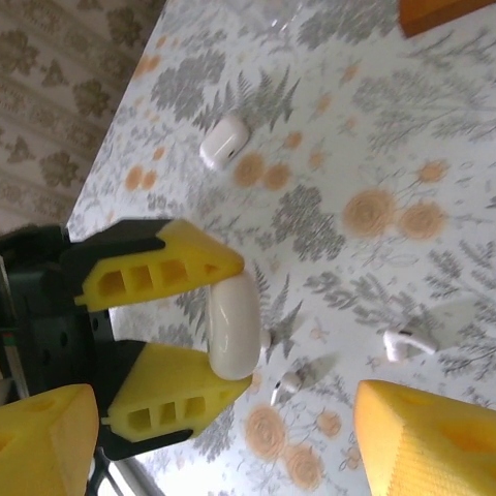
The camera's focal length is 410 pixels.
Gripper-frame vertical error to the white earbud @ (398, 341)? Down by 3.8 inches.
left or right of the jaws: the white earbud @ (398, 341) Right.
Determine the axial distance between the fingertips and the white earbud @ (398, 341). 5.6 inches.
